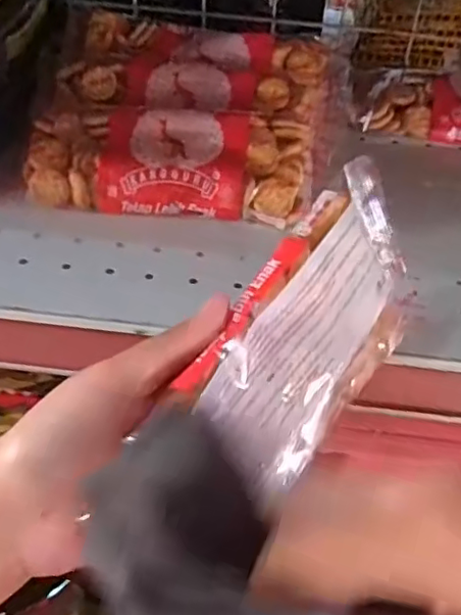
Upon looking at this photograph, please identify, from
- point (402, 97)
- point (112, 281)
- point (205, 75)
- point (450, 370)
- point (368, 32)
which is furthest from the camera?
point (368, 32)

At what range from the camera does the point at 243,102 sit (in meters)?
0.421

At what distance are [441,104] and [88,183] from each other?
0.272m

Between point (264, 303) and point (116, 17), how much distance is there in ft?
1.080

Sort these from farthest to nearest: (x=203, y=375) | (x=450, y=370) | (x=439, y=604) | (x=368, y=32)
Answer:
(x=368, y=32)
(x=450, y=370)
(x=203, y=375)
(x=439, y=604)

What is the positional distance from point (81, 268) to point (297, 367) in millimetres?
154

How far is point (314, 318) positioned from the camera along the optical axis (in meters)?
0.256

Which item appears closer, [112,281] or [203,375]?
[203,375]

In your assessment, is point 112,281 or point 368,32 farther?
point 368,32

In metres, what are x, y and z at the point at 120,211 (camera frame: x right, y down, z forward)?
(-0.067, -0.057, 0.379)

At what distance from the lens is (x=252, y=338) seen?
0.242m

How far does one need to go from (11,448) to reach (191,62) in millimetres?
317

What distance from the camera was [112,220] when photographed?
377mm

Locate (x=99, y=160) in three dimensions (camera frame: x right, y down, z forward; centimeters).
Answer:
(-7.9, -8.7, 37.7)

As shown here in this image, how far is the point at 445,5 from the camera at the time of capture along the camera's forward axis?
0.647 meters

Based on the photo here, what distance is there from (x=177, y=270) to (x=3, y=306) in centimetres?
9.6

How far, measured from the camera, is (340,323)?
0.857ft

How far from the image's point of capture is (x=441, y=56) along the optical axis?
2.185 ft

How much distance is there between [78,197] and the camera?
38.1 cm

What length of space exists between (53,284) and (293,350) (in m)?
0.152

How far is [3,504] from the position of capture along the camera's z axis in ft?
0.688

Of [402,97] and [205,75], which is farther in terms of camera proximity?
[402,97]

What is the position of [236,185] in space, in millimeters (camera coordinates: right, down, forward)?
(3, -70, 365)
